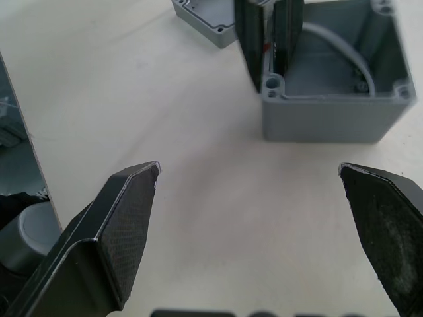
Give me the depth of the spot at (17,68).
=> about 26.9 cm
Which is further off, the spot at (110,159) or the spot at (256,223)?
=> the spot at (110,159)
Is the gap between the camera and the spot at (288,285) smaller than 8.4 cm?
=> no
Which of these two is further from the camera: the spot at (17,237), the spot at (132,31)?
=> the spot at (17,237)
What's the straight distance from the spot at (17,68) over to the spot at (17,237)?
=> about 19.2 cm
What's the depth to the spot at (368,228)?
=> about 8.1 cm
